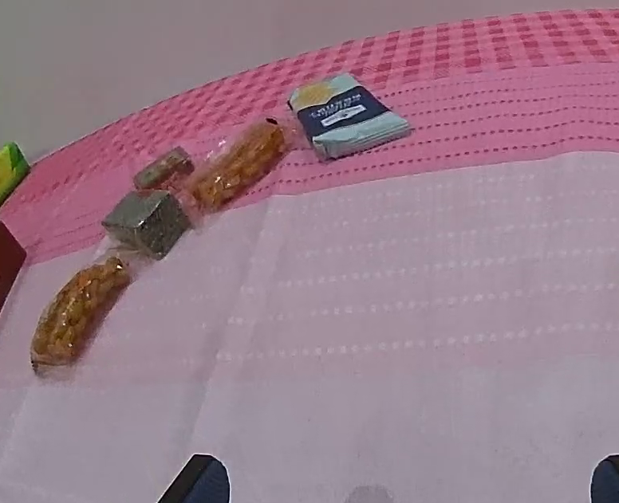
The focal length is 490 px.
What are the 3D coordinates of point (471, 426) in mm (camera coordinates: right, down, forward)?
(52, 57, 147)

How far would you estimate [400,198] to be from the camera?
9.98 inches

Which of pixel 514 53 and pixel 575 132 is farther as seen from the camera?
pixel 514 53

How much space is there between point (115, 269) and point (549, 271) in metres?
0.245

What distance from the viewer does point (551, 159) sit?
235mm

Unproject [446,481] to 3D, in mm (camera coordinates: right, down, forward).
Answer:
(41, 71, 136)

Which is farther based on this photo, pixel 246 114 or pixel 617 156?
pixel 246 114

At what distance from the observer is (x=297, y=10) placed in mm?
498

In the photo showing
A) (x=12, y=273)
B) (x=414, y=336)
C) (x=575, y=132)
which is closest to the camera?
(x=414, y=336)

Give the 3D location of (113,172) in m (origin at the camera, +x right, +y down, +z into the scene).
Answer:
(-0.202, -0.085, 0.474)

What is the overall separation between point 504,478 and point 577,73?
296 millimetres

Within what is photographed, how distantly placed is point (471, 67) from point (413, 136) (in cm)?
11.0

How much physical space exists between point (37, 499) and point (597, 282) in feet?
0.908

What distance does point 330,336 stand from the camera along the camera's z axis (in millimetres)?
201

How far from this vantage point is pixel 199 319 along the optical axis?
0.242 meters

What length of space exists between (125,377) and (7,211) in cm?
49.0

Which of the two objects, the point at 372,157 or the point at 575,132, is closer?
the point at 575,132

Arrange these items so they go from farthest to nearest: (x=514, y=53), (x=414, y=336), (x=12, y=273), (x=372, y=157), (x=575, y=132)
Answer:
(x=12, y=273), (x=514, y=53), (x=372, y=157), (x=575, y=132), (x=414, y=336)

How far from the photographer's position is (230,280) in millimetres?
256

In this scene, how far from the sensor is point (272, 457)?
16.8 centimetres

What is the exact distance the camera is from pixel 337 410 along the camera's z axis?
172 millimetres

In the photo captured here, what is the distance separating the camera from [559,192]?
215 mm
